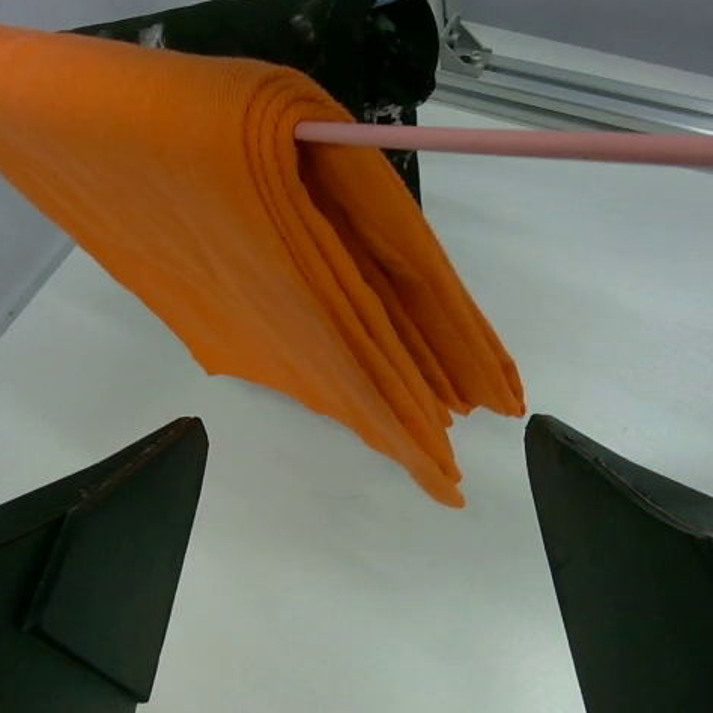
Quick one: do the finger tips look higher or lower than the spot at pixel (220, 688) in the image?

The finger tips are higher in the image.

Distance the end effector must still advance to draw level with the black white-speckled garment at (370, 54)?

Around 18.7cm forward.

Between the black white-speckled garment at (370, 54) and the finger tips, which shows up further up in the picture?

The black white-speckled garment at (370, 54) is further up in the picture.

